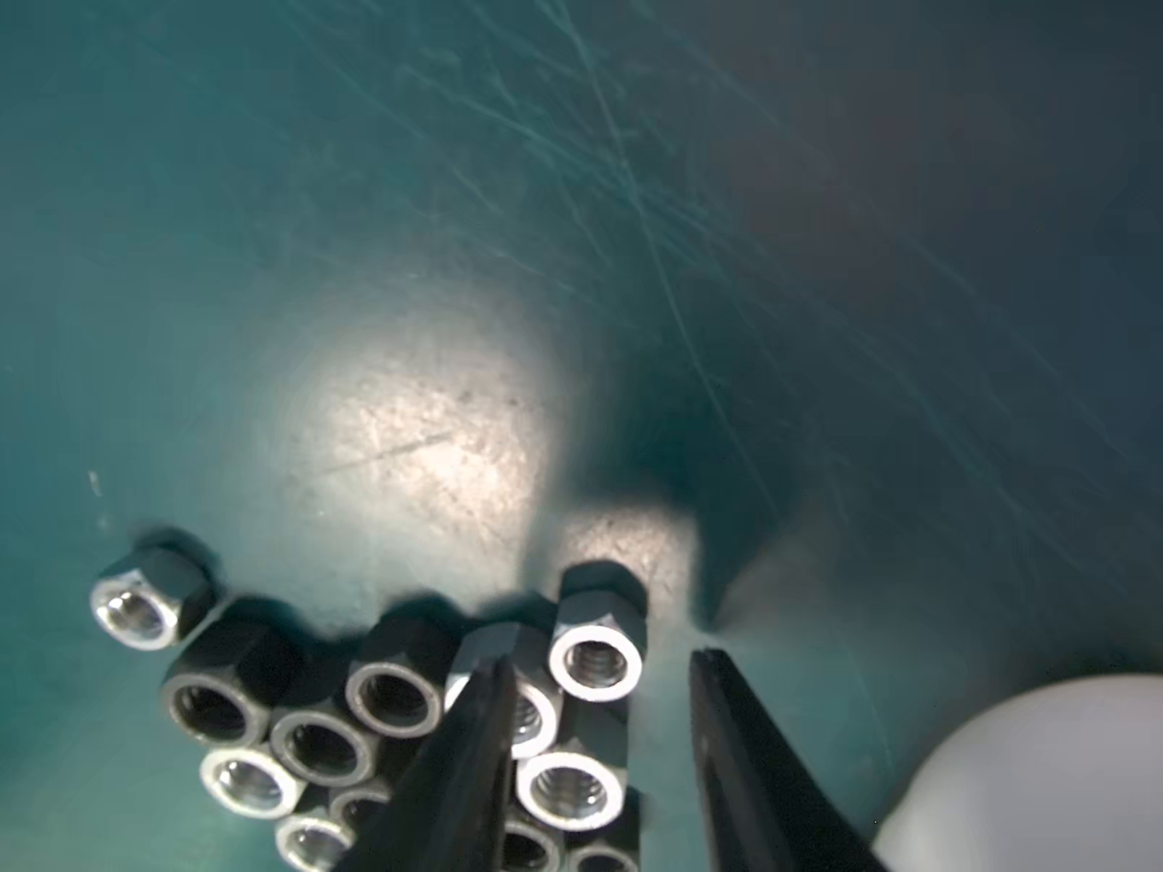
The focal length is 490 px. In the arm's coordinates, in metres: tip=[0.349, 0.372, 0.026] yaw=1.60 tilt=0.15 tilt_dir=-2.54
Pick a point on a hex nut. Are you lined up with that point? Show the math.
Hex nut: at (153, 594)
Going straight down, the gripper lands at: (593, 691)
Offset right in the picture ≈ -0.094 m
Offset up in the picture ≈ 0.014 m
Picture right, in the arm's axes = (cos(yaw), sin(yaw)) = (cos(1.60), sin(1.60)) = (-0.029, 1.000)
Picture up, in the arm's axes = (-sin(yaw), cos(yaw)) = (-1.000, -0.029)
Move = offset right × picture right + offset up × picture up = -0.094 × (-0.029, 1.000) + 0.014 × (-1.000, -0.029) = (-0.011, -0.094) m
Goal = tip + move = (0.349, 0.372) + (-0.011, -0.094) = (0.338, 0.278) m
Distance to move = √((-0.011)² + (-0.094)²) = 0.095 m
Lined up (within 0.02 m)? 0.095 ≥ 0.02, so no
